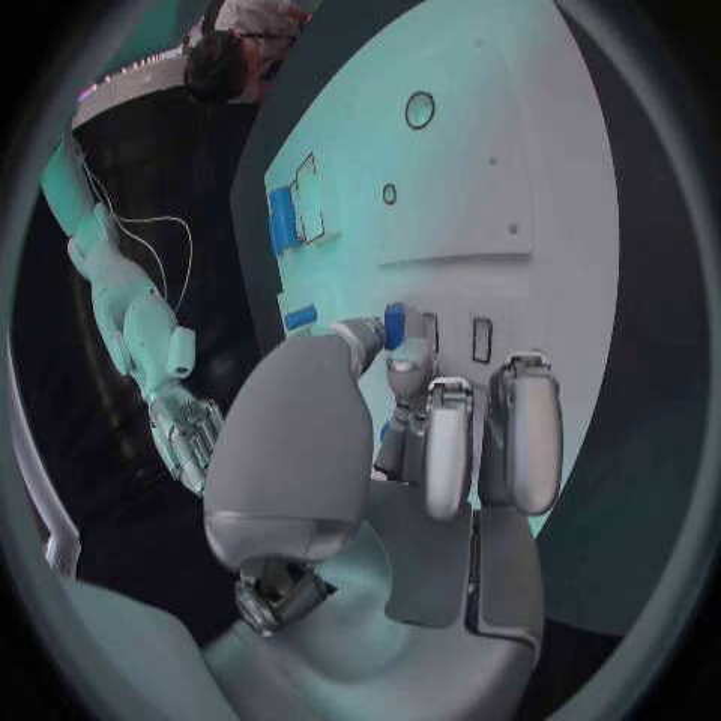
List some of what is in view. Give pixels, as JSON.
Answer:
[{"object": "small blue cylindrical peg", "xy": [397, 323]}]

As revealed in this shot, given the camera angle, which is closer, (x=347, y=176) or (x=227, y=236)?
(x=347, y=176)

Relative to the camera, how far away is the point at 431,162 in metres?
0.099

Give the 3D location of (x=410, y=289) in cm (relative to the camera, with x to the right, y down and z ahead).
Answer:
(3.5, -4.2, 14.3)

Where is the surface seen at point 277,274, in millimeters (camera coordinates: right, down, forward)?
(-145, -116, 314)

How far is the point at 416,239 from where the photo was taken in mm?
124

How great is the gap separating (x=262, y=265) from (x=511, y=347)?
41.4 centimetres

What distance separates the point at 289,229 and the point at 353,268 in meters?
0.100

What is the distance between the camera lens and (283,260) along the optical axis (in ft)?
0.930

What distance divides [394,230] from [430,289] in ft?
0.141

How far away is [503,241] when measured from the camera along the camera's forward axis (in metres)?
0.087

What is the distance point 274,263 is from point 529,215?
1.131 ft

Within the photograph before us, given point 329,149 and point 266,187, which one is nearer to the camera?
point 329,149

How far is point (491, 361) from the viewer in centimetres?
11.2

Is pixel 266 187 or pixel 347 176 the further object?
pixel 266 187

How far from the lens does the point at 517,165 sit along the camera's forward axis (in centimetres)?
6.7

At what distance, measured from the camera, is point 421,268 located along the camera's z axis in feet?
0.442

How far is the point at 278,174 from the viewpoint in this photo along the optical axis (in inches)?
8.94
